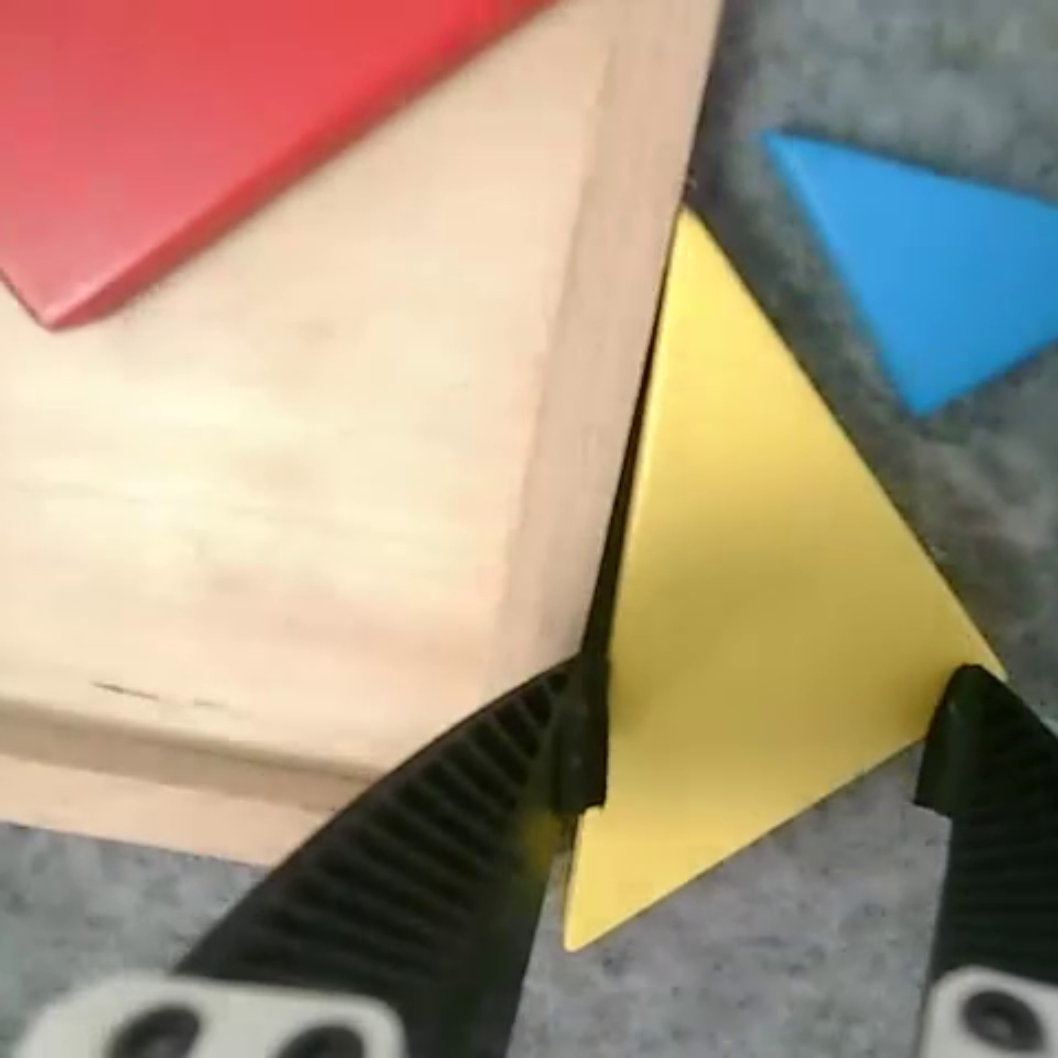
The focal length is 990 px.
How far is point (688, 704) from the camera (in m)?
0.121
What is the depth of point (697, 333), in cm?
10.7
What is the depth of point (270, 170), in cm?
10.5
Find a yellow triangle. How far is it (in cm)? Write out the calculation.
Location: (763, 554)
Edge pixels: (621, 579), (982, 637)
Apparent size = sqrt((982 - 621)**2 + (637 - 579)**2) = 366 px
Actual size ~ 4.4 cm
Depth = focal length * actual size / apparent size = 990 * 4.4 / 366 = 11.9 cm
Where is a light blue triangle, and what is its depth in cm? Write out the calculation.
Location: (962, 252)
Edge pixels: (929, 411), (989, 188)
Apparent size = sqrt((989 - 929)**2 + (411 - 188)**2) = 231 px
Actual size ~ 2.4 cm
Depth = focal length * actual size / apparent size = 990 * 2.4 / 231 = 10.3 cm
